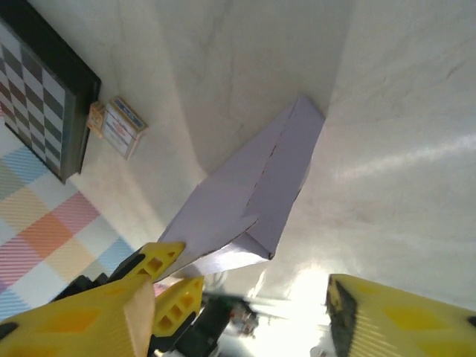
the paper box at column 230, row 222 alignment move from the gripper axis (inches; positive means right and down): [-0.2, 1.2]
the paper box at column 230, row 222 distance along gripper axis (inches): 3.2
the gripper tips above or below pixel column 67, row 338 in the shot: above
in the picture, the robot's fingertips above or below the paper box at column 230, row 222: below
